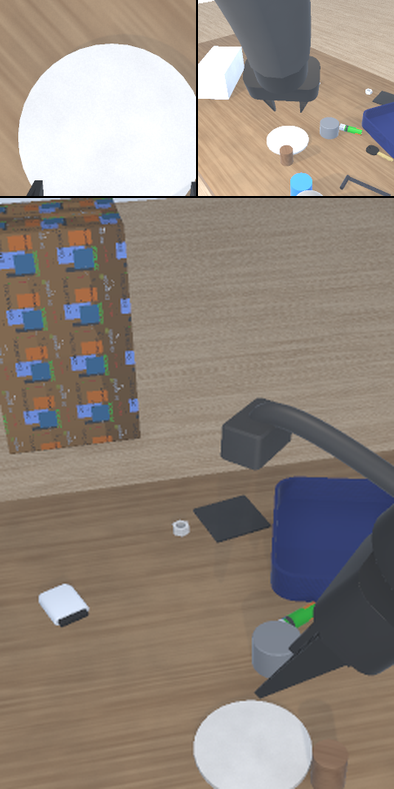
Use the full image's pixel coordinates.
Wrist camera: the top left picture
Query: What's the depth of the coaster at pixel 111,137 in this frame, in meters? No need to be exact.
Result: 0.26
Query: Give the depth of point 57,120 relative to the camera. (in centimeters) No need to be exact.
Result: 26
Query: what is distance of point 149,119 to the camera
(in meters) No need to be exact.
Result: 0.26
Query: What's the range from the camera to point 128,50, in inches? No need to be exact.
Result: 10
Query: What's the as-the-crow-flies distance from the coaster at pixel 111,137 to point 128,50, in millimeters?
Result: 43
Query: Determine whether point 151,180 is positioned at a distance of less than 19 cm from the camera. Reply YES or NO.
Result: NO
